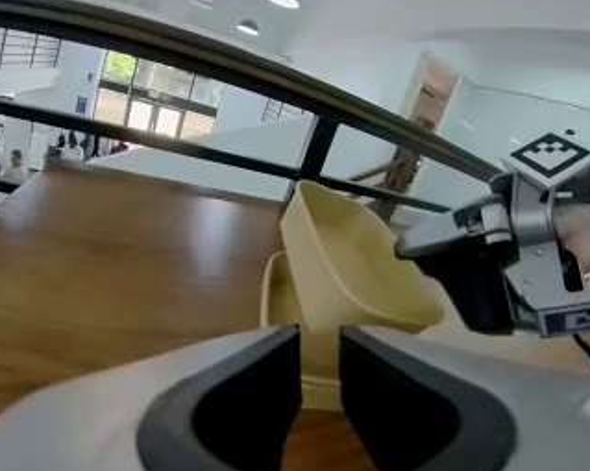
**Question:** Find the depth of the surface at x=267, y=169.
A. 122.2 cm
B. 66.6 cm
C. 36.3 cm
**Answer:** B. 66.6 cm

**Question:** Give an estimate of the distance between the surface at x=267, y=169 and the surface at x=367, y=342.
A. 119.9 cm
B. 61.3 cm
**Answer:** B. 61.3 cm

**Question:** Could you estimate how far the surface at x=320, y=106 is from the camera?
A. 58.3 cm
B. 35.8 cm
C. 22.0 cm
**Answer:** A. 58.3 cm

**Question:** Depth comparison between the surface at x=367, y=342 and the surface at x=537, y=119: which is farther?
A. the surface at x=367, y=342
B. the surface at x=537, y=119
**Answer:** B. the surface at x=537, y=119

**Question:** I'd like the distance from the camera to the surface at x=544, y=111.
A. 652.7 cm
B. 398.7 cm
C. 243.6 cm
**Answer:** C. 243.6 cm

